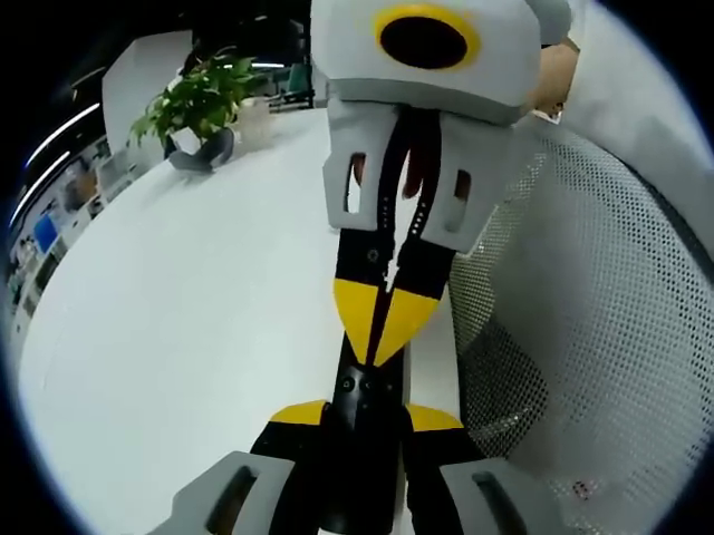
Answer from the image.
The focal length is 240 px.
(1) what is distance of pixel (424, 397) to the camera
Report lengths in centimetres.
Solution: 12.8 cm
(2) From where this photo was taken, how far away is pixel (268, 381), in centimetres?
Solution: 13.3 cm
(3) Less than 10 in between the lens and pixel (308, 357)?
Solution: Yes
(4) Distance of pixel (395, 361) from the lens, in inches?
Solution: 5.1 in
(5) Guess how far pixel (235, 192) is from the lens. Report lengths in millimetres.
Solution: 308 mm
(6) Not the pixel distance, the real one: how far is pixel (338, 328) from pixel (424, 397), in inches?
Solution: 2.9 in
